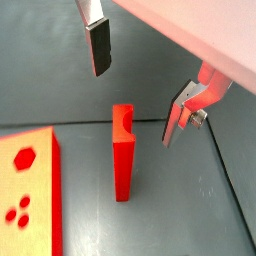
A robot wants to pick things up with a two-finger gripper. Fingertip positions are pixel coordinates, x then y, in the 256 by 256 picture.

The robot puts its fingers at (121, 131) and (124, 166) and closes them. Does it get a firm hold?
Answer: No

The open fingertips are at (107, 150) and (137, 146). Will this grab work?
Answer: Yes

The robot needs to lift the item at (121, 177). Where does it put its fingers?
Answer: [[104, 142], [139, 141]]

